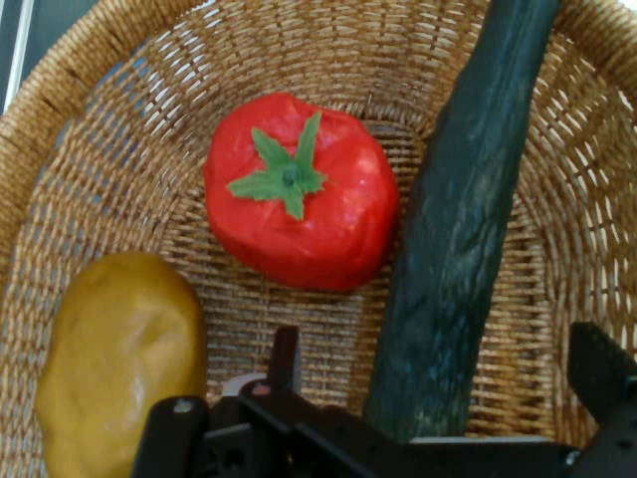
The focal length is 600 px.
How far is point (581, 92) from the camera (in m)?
0.23
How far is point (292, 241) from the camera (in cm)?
20.9
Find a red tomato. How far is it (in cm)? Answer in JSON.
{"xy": [299, 189], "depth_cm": 20.8}
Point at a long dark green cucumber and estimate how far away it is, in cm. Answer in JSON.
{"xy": [458, 229], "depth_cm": 19.7}
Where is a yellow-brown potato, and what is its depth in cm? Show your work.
Location: (119, 358)
Edge pixels: (45, 364), (206, 364)
Size in pixels = 206 - 45 = 161 px
True size ≈ 5.7 cm
Distance = focal length * true size / size in pixels = 600 * 5.7 / 161 = 21.2 cm
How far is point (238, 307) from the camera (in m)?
0.27
